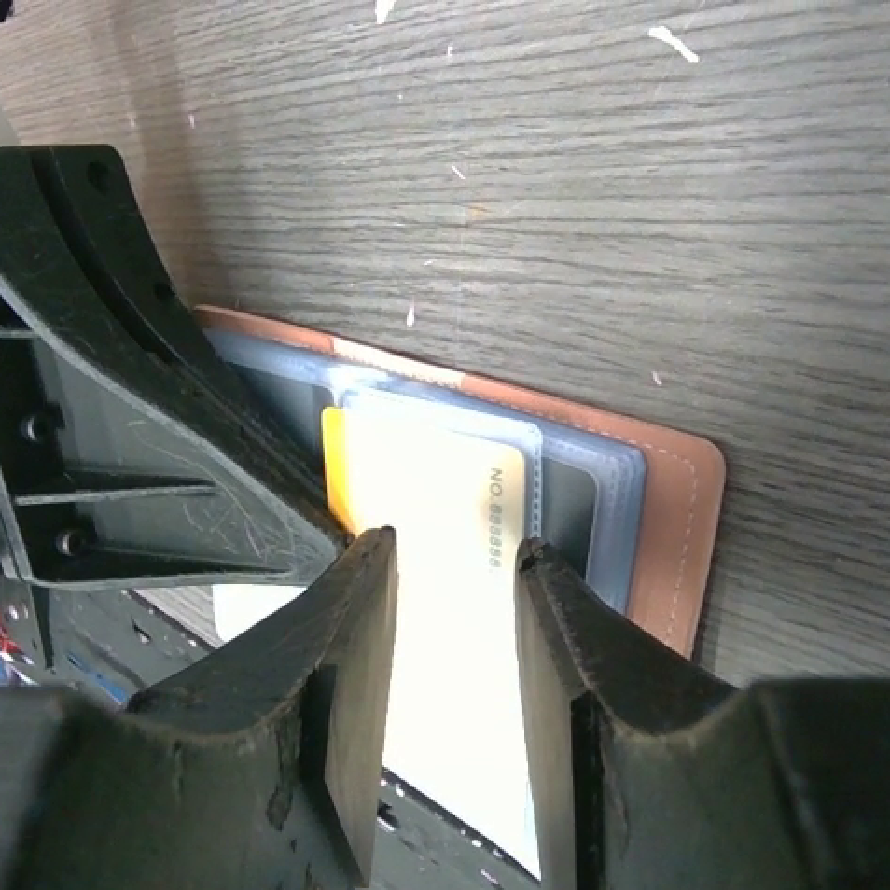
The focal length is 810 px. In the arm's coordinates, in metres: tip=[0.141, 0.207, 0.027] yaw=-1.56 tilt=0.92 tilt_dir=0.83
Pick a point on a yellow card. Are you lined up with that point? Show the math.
Yellow card: pixel (422, 480)
Going straight down, the gripper lands at: (496, 537)
Gap right in the image ≈ -0.019 m
Gap up in the image ≈ 0.007 m
Image right, in the arm's axes = (cos(yaw), sin(yaw)) = (cos(-1.56), sin(-1.56)) = (0.011, -1.000)
Image up, in the arm's axes = (-sin(yaw), cos(yaw)) = (1.000, 0.011)
Move = gap right × image right + gap up × image up = -0.019 × (0.011, -1.000) + 0.007 × (1.000, 0.011) = (0.007, 0.019) m
Target = tip + move = (0.141, 0.207) + (0.007, 0.019) = (0.148, 0.226) m
Length of the move = √(0.007² + 0.019²) = 0.02025 m
Lined up (within 0.02 m)? 0.02025 ≥ 0.02, so no
